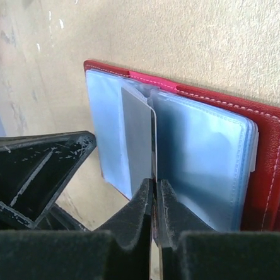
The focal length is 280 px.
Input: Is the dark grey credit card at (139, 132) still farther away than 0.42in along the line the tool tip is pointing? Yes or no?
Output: yes
